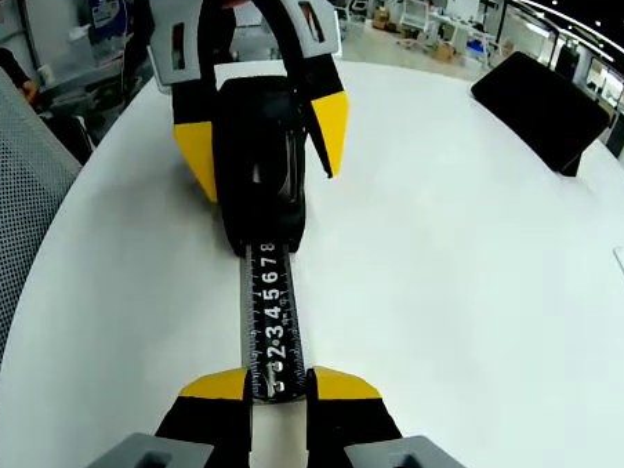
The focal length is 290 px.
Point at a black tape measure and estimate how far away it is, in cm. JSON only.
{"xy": [272, 326], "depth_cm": 12.7}
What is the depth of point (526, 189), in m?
0.216
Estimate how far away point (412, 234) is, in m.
0.183
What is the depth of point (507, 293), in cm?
14.7
